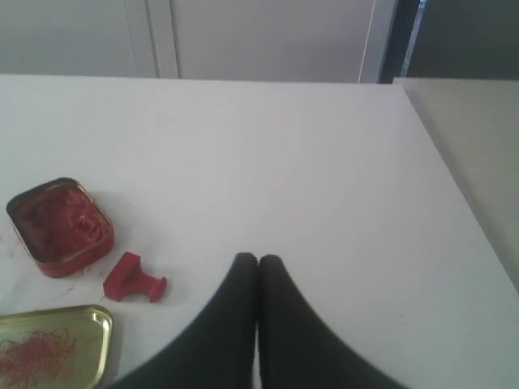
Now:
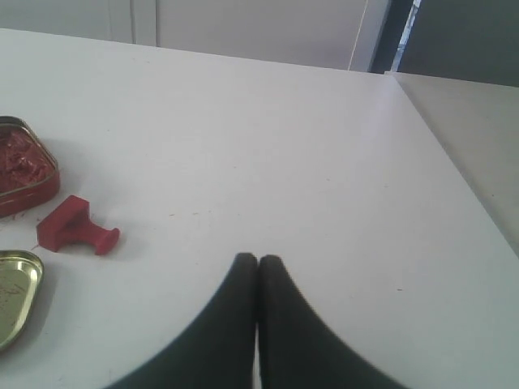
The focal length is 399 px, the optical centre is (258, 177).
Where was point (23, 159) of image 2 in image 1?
[82, 217]
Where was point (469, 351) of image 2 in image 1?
[460, 368]
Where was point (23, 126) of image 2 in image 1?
[77, 184]
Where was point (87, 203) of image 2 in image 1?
[139, 257]
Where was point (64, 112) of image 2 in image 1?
[107, 163]
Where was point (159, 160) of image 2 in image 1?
[191, 204]
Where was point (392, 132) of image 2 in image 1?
[398, 151]
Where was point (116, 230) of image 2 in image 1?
[164, 279]
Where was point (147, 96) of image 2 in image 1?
[175, 137]
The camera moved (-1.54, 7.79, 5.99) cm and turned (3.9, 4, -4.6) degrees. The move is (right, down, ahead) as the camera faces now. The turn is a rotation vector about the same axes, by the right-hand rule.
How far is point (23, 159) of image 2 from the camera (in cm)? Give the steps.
Same point in image 1: (82, 217)
Lens distortion: small
Corrected for the turn = (82, 217) rotated by (-3.9, -4, 4.6) degrees = (42, 230)
Shift in y = 230 - 159 = 71 px
Pixels from centre = 230 - 177 = 53 px
Depth = (focal length × move down - pixels from centre × move ahead) / shift = (399 × 7.79 - 53 × 5.99) / 71 = (3108.21 - 317.47) / 71 = 2790.74 / 71 = 39.3 cm
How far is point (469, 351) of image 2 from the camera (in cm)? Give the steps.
Same point in image 1: (460, 368)
Lens distortion: small
Corrected for the turn = (460, 368) rotated by (-3.9, -4, 4.6) degrees = (416, 411)
Shift in y = 411 - 351 = 60 px
Pixels from centre = 411 - 177 = 234 px
Depth = (focal length × move down - pixels from centre × move ahead) / shift = (399 × 7.79 - 234 × 5.99) / 60 = (3108.21 - 1401.66) / 60 = 1706.55 / 60 = 28.4 cm
